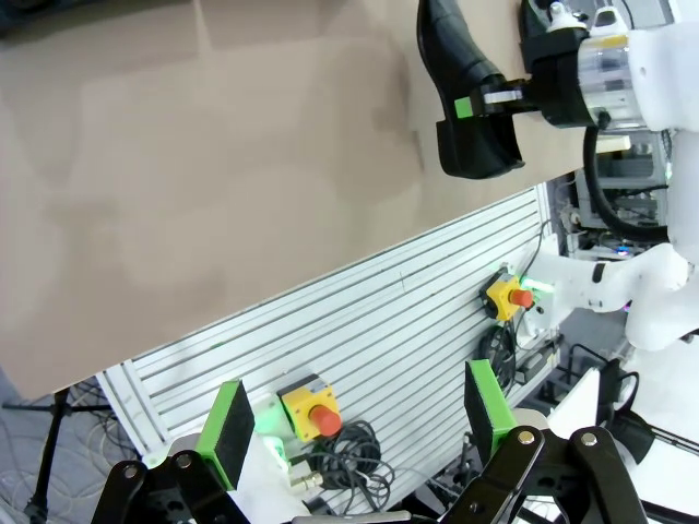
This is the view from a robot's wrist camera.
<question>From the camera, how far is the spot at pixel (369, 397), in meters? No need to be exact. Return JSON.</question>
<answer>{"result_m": 0.72}</answer>
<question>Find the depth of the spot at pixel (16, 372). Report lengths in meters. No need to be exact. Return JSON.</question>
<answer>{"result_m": 0.29}</answer>
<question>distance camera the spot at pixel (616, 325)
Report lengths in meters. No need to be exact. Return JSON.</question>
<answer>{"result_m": 3.29}</answer>
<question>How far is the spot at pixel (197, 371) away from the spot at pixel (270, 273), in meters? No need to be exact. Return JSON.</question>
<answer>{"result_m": 0.23}</answer>
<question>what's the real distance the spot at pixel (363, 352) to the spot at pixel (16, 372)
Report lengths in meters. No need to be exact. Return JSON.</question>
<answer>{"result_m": 0.55}</answer>
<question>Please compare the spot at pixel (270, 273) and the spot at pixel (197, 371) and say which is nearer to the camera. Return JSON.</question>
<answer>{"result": "spot at pixel (270, 273)"}</answer>
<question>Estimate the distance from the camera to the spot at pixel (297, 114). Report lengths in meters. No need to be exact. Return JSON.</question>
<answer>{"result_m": 0.43}</answer>
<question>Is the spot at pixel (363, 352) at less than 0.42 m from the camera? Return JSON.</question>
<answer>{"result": false}</answer>
